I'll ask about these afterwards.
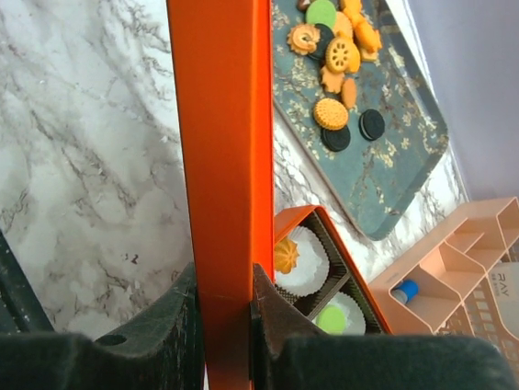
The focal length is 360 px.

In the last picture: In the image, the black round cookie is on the right.
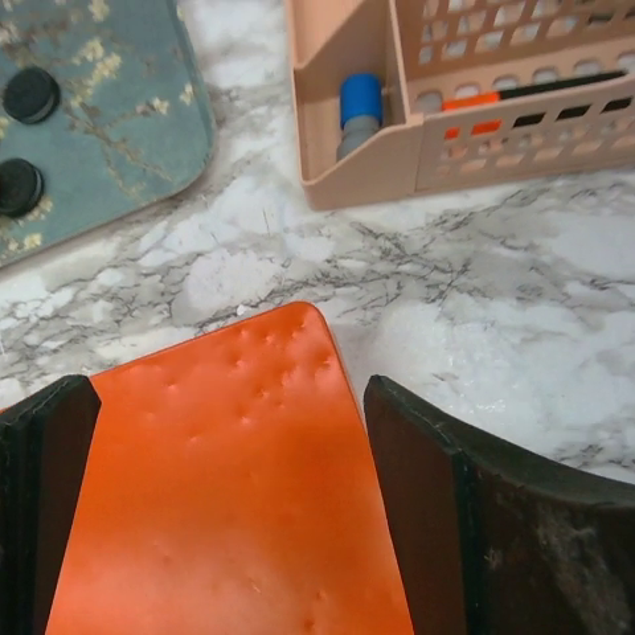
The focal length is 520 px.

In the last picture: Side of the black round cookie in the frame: left.
